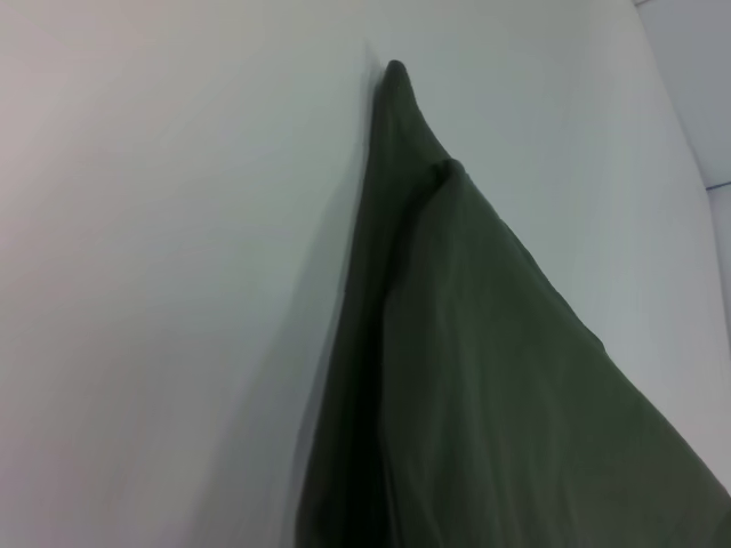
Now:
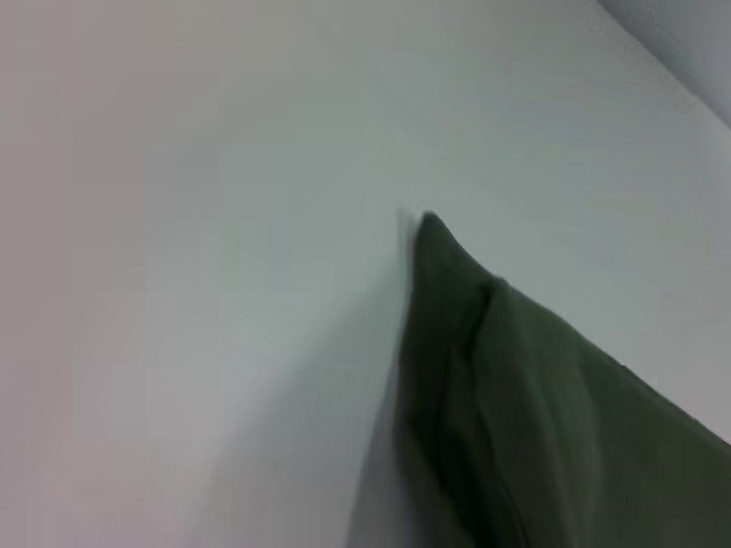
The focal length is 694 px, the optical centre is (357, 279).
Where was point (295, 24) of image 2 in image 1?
out of view
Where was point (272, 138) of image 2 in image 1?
out of view
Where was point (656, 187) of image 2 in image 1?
out of view
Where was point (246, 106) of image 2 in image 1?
out of view
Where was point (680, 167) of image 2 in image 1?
out of view
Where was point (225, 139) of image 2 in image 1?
out of view
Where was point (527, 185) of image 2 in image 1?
out of view
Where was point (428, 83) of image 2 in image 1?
out of view
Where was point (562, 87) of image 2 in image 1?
out of view
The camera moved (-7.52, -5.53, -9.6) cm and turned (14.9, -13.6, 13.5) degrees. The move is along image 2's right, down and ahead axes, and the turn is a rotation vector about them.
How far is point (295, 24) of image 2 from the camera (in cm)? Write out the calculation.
Same point in image 1: out of view, so can't triangulate
Estimated depth ≈ 37.9 cm
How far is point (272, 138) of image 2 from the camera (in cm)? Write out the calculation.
Same point in image 1: out of view, so can't triangulate
Estimated depth ≈ 30.9 cm
